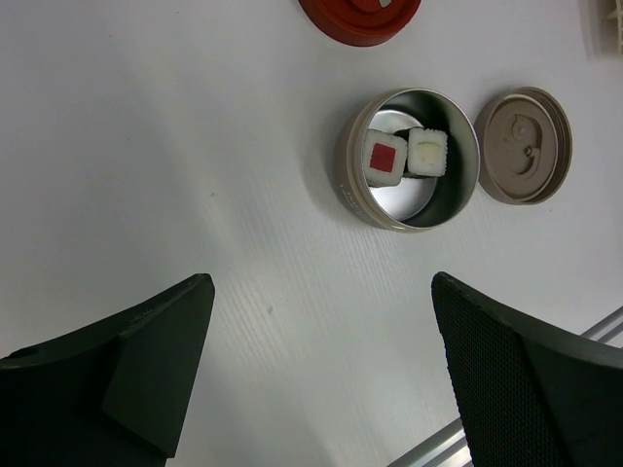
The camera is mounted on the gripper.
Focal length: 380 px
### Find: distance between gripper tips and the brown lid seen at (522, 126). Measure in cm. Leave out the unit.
34.1

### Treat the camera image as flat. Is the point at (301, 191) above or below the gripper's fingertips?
above

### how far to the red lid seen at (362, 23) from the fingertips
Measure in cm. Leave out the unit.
25.6

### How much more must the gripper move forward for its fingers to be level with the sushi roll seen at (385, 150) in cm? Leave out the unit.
16.9

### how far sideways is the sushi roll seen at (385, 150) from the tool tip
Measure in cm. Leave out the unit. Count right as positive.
5.4

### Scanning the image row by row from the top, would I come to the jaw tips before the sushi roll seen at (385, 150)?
no

